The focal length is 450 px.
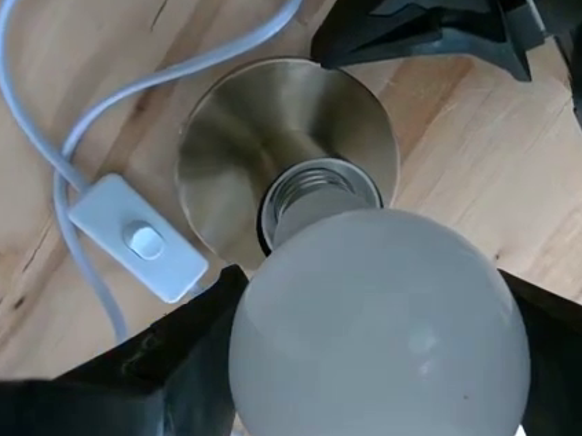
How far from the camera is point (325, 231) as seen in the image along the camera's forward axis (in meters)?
0.08

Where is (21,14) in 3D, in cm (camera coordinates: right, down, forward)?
(-10.4, -7.9, 17.8)

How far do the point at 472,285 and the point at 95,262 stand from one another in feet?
0.62

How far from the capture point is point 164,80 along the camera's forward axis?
0.624 ft

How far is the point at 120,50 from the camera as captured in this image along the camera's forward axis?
0.19 metres

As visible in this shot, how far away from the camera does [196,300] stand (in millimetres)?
88

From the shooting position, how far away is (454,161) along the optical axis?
217 mm

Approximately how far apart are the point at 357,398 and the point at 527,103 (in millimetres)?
198

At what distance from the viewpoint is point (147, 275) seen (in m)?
0.20

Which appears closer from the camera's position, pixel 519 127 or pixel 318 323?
pixel 318 323

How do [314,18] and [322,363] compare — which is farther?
[314,18]

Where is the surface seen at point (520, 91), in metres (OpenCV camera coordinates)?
(0.113, -0.062, 0.209)

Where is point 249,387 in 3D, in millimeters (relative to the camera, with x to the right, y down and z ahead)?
(-7, 28, 76)

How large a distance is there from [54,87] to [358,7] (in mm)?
126

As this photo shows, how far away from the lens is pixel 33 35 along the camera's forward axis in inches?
7.12

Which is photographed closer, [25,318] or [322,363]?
[322,363]

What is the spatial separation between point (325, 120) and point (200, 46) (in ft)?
0.20

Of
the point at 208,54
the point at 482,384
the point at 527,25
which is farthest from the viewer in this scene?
the point at 208,54

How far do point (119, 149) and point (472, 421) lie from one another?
0.18m

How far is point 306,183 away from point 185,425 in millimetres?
77

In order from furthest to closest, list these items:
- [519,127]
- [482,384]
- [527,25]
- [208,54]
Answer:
[519,127] > [208,54] > [527,25] > [482,384]

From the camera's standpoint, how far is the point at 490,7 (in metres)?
0.13

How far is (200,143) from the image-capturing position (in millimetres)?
196
